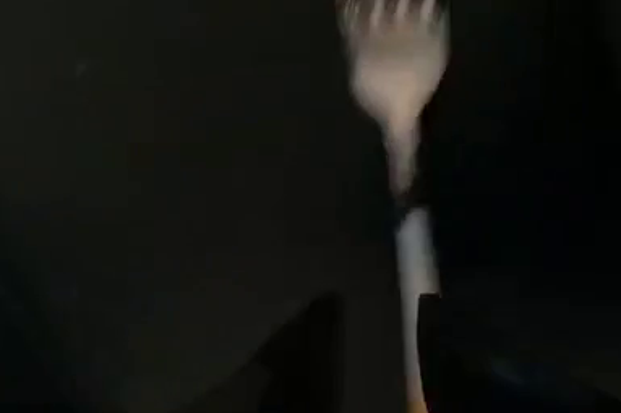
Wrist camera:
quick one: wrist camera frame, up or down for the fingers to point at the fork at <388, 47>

Up

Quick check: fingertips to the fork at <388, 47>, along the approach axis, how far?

Roughly 28 millimetres

